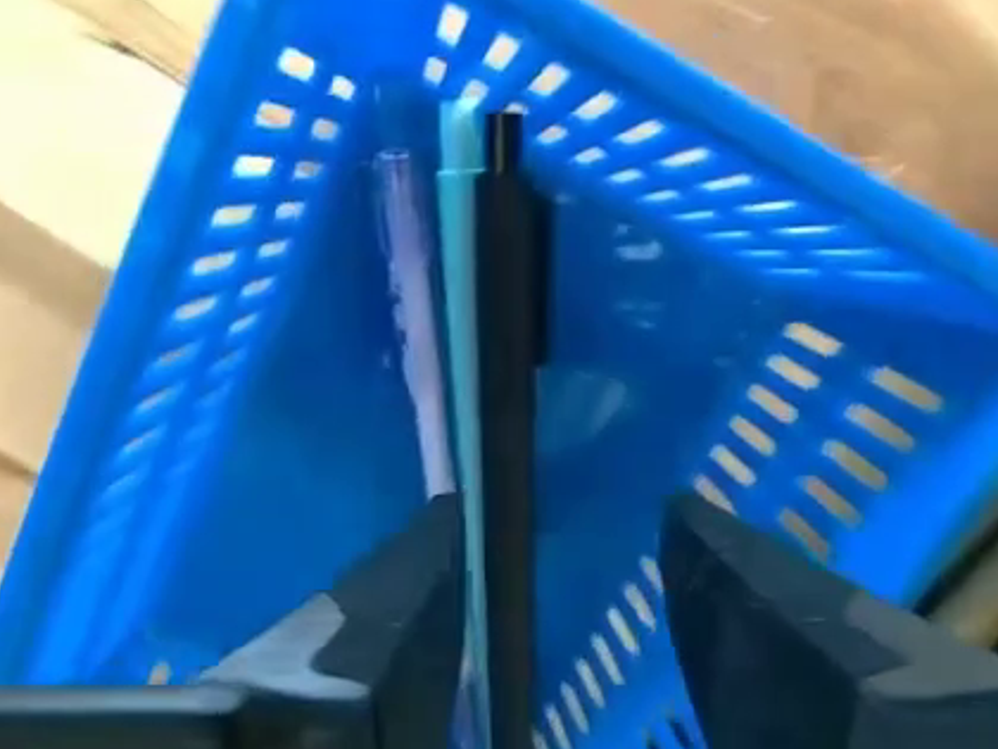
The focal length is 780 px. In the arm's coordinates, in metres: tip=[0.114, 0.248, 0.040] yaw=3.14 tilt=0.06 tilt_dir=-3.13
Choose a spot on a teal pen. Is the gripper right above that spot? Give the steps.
Teal pen: pixel (464, 319)
Going straight down, the gripper lands at: (539, 395)
Offset right in the image ≈ -0.015 m
Offset up in the image ≈ 0.023 m
Image right, in the arm's axes = (cos(yaw), sin(yaw)) = (cos(3.14), sin(3.14)) = (-1.000, 0.002)
Image up, in the arm's axes = (-sin(yaw), cos(yaw)) = (-0.002, -1.000)
Move = offset right × image right + offset up × image up = -0.015 × (-1.000, 0.002) + 0.023 × (-0.002, -1.000) = (0.015, -0.023) m
New position = tip + move = (0.114, 0.248) + (0.015, -0.023) = (0.129, 0.225) m
Distance to move = √(0.015² + (-0.023)²) = 0.027 m
Lined up (within 0.02 m)? 0.027 ≥ 0.02, so no
